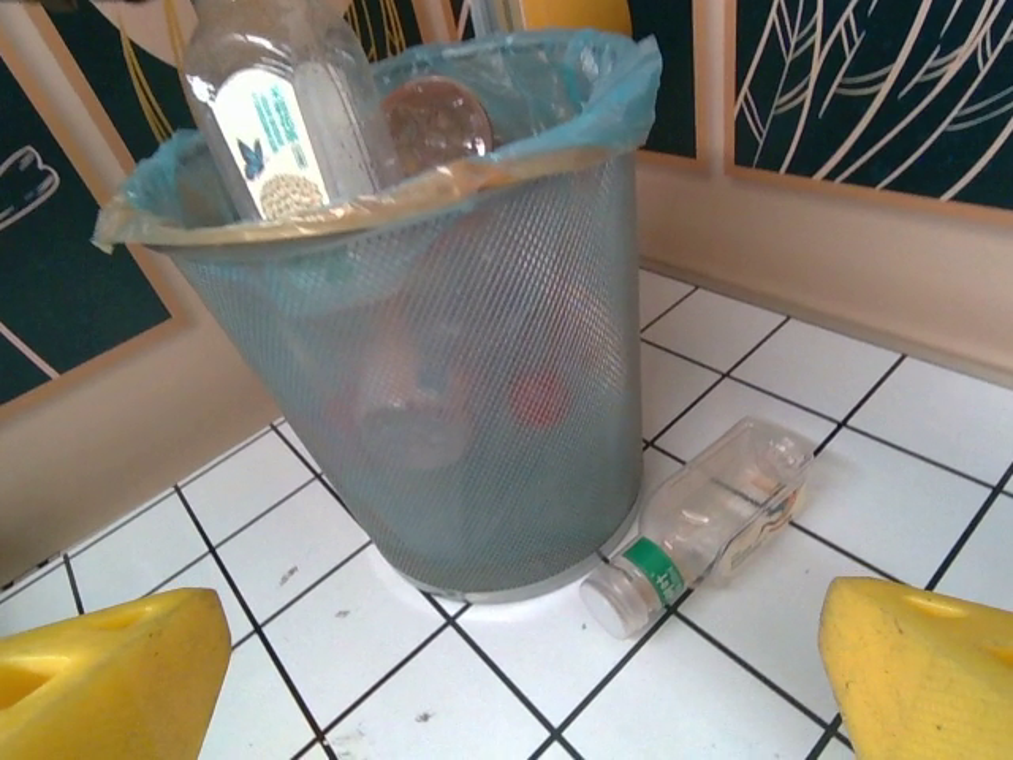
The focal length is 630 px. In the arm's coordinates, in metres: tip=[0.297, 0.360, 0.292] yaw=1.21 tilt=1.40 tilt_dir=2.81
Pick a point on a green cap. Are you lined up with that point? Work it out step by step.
Green cap: at (652, 569)
Where the gripper would land if lowered straight down: below the picture
Gap right in the picture ≈ 0.036 m
Gap up in the picture ≈ 0.168 m
Picture right, in the arm's axes = (cos(yaw), sin(yaw)) = (cos(1.21), sin(1.21)) = (0.353, 0.936)
Picture up, in the arm's axes = (-sin(yaw), cos(yaw)) = (-0.936, 0.353)
Move = gap right * picture right + gap up * picture up = 0.036 * (0.353, 0.936) + 0.168 * (-0.936, 0.353) = (-0.145, 0.093) m
New position = tip + move = (0.297, 0.360) + (-0.145, 0.093) = (0.152, 0.453) m
Distance to move = sqrt((-0.145)^2 + 0.093^2) = 0.172 m
Lined up (within 0.02 m)? 0.172 >= 0.02, so no
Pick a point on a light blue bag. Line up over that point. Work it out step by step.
Light blue bag: at (475, 364)
Where the gripper would land if lowered straight down: below the picture
Gap right in the picture ≈ -0.030 m
Gap up in the picture ≈ 0.173 m
Picture right, in the arm's axes = (cos(yaw), sin(yaw)) = (cos(1.21), sin(1.21)) = (0.353, 0.936)
Picture up, in the arm's axes = (-sin(yaw), cos(yaw)) = (-0.936, 0.353)
Move = gap right * picture right + gap up * picture up = -0.030 * (0.353, 0.936) + 0.173 * (-0.936, 0.353) = (-0.173, 0.033) m
New position = tip + move = (0.297, 0.360) + (-0.173, 0.033) = (0.124, 0.393) m
Distance to move = sqrt((-0.173)^2 + 0.033^2) = 0.176 m
Lined up before the move (within 0.02 m)? 0.176 >= 0.02, so no
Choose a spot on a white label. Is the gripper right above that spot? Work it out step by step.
White label: at (277, 111)
Where the gripper would land if lowered straight down: below the picture
Gap right in the picture ≈ -0.072 m
Gap up in the picture ≈ 0.173 m
Picture right, in the arm's axes = (cos(yaw), sin(yaw)) = (cos(1.21), sin(1.21)) = (0.353, 0.936)
Picture up, in the arm's axes = (-sin(yaw), cos(yaw)) = (-0.936, 0.353)
Move = gap right * picture right + gap up * picture up = -0.072 * (0.353, 0.936) + 0.173 * (-0.936, 0.353) = (-0.187, -0.006) m
New position = tip + move = (0.297, 0.360) + (-0.187, -0.006) = (0.110, 0.354) m
Distance to move = sqrt((-0.187)^2 + (-0.006)^2) = 0.187 m
Lined up (within 0.02 m)? 0.187 >= 0.02, so no
